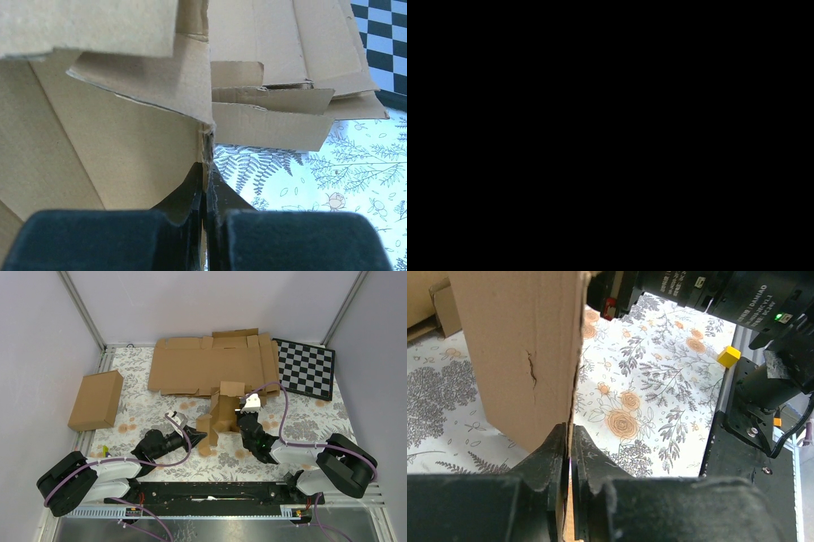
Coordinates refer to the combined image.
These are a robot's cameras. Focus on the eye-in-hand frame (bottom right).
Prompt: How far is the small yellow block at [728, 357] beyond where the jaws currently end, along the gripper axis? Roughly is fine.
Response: around 270 mm

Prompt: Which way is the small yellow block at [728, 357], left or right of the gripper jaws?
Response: right

